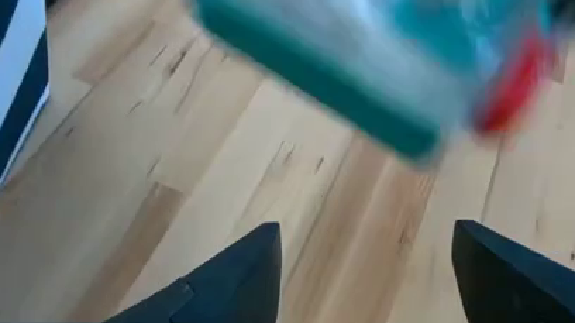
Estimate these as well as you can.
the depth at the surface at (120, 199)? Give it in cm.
37.1 cm.
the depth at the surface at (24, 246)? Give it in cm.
35.2 cm.
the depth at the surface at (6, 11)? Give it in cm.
25.8 cm.
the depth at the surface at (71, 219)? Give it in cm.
36.3 cm.
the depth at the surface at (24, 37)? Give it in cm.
30.2 cm.
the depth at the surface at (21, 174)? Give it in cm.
38.1 cm.
